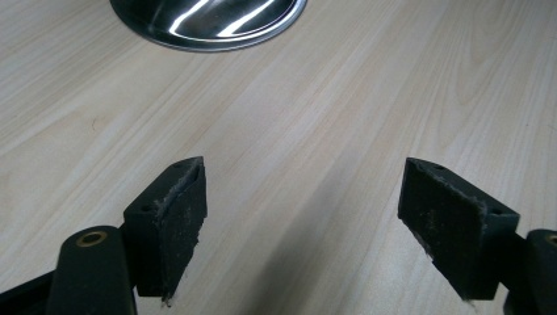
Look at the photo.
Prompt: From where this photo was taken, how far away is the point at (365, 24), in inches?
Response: Estimated at 8.3 inches.

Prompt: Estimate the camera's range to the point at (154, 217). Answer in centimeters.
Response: Approximately 6.4 centimeters.

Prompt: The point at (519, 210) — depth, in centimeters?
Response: Estimated at 15.6 centimeters.

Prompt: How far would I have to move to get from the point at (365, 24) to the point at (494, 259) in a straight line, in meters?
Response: Best guess: 0.191 meters.

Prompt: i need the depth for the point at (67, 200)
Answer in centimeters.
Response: Roughly 14.0 centimeters from the viewpoint.

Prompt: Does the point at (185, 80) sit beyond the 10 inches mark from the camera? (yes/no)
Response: no

